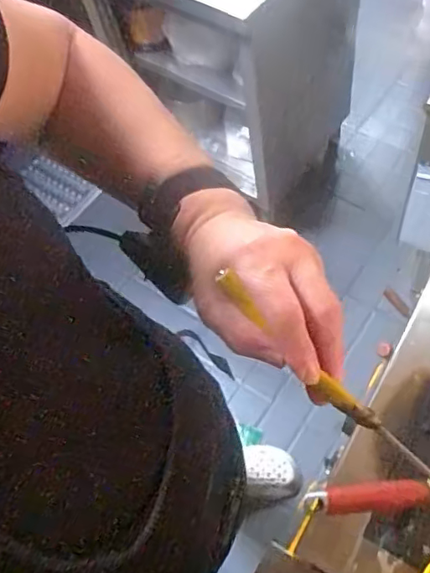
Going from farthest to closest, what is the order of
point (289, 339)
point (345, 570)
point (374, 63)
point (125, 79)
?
point (374, 63), point (345, 570), point (125, 79), point (289, 339)

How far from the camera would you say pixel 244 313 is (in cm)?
33.6

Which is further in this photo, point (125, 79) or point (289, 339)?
point (125, 79)

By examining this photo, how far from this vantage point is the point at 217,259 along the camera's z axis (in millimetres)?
351

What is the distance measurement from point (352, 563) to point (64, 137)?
506mm

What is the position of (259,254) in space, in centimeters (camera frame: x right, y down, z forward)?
(2.7, -2.0, 32.9)

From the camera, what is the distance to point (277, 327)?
323 millimetres

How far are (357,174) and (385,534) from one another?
1212mm

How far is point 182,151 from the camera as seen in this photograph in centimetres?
42.8

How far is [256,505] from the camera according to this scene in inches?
49.94

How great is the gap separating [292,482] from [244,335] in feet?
3.464

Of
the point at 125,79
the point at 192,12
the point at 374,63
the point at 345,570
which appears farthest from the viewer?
the point at 374,63

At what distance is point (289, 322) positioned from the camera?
1.046 feet

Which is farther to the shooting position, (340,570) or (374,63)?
(374,63)

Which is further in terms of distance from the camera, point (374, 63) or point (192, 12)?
point (374, 63)

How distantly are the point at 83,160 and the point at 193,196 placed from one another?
0.315ft

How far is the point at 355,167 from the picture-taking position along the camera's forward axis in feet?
5.308

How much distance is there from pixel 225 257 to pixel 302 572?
44.0cm

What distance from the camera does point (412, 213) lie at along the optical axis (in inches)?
45.31

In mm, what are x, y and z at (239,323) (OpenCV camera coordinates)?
(16, 22, 339)

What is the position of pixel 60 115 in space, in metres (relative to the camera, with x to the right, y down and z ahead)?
(-0.111, -0.127, 0.426)

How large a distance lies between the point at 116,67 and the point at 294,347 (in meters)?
0.271

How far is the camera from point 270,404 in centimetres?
142.8
